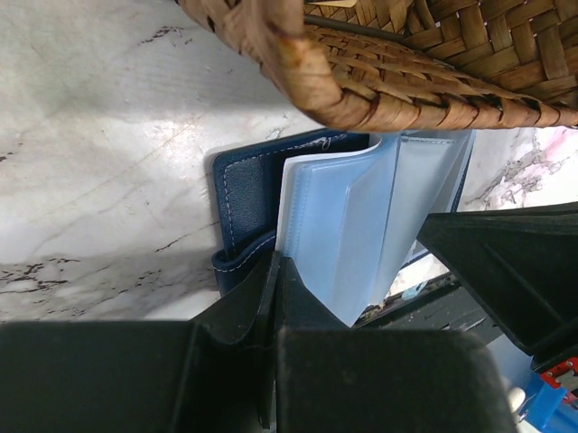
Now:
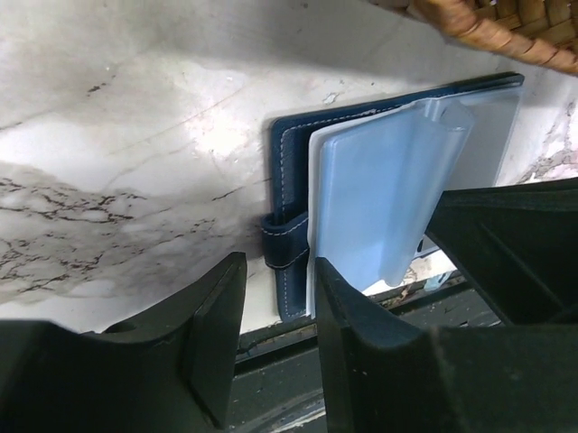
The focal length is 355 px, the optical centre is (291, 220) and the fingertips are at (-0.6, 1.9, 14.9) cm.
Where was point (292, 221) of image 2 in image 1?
[244, 252]
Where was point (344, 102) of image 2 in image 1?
[290, 136]
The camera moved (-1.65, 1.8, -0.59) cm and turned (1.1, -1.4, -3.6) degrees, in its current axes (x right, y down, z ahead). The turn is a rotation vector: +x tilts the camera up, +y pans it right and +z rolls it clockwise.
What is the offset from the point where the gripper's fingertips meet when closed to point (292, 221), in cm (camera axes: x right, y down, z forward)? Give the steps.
In image 1: (244, 252)
Lens distortion: small
Corrected for the turn = (244, 252) rotated by (-1.1, 1.4, 3.6) degrees = (251, 256)
Shift in x = 251 - 292 = -41 px
Pixels from centre = 251 - 291 = -40 px
Depth = (focal length × move right - pixels from centre × move ahead) / shift = (355 × (-1.65) - (-40) × (-0.59)) / (-41) = (-585.75 - 23.6) / (-41) = -609.35 / (-41) = 14.9 cm
Right of the camera = (x - centre x) × depth / focal length = (292 - 291) × 14.9 / 355 = 0.0 cm
Down from the camera = (y - centre y) × depth / focal length = (221 - 220) × 14.9 / 355 = 0.0 cm
Offset = (right, down, depth) - fingertips = (0.0, 0.0, 14.9) - (-0.6, 1.9, 14.9) = (0.6, -1.9, 0.0) cm
Is that point where the fingertips would close? maybe
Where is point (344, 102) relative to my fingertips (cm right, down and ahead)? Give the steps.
In image 1: (290, 136)
Lens distortion: small
Corrected for the turn = (290, 136) rotated by (-1.1, 1.4, 3.6) degrees = (304, 144)
Shift in y = 144 - 102 = 42 px
Pixels from centre = 144 - 220 = -76 px
Depth = (focal length × move down - pixels from centre × move ahead) / shift = (355 × 1.8 - (-76) × (-0.59)) / 42 = (639 - 44.84) / 42 = 594.16 / 42 = 14.1 cm
Right of the camera = (x - centre x) × depth / focal length = (344 - 291) × 14.1 / 355 = 2.1 cm
Down from the camera = (y - centre y) × depth / focal length = (102 - 220) × 14.1 / 355 = -4.7 cm
Offset = (right, down, depth) - fingertips = (2.1, -4.7, 14.1) - (-0.6, 1.9, 14.9) = (2.7, -6.6, -0.8) cm
Is that point where the fingertips would close? no
